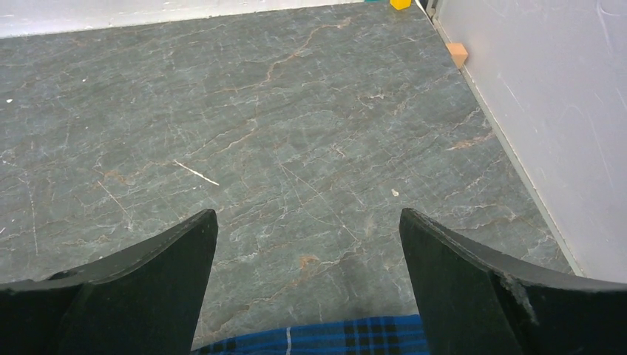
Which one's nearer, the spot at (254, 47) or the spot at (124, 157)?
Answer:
the spot at (124, 157)
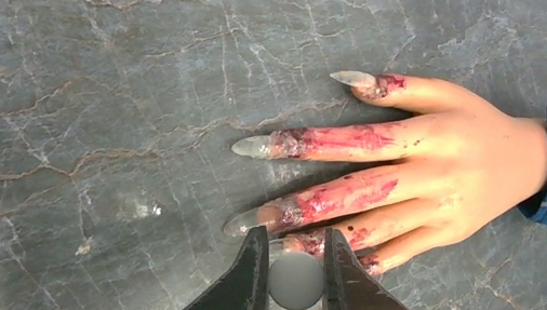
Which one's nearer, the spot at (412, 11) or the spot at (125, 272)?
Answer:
the spot at (125, 272)
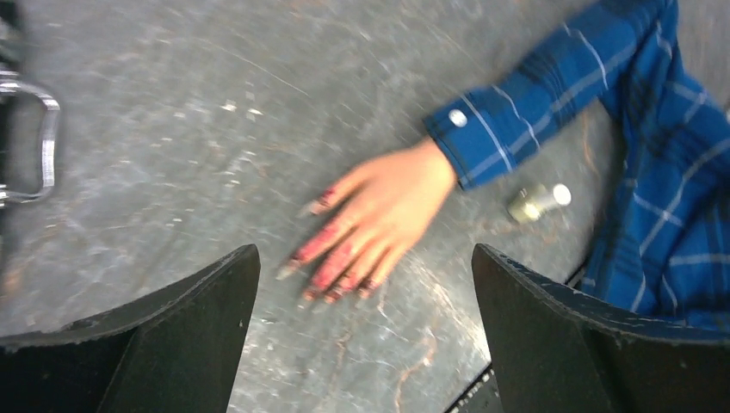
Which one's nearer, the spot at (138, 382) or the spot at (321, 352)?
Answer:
the spot at (138, 382)
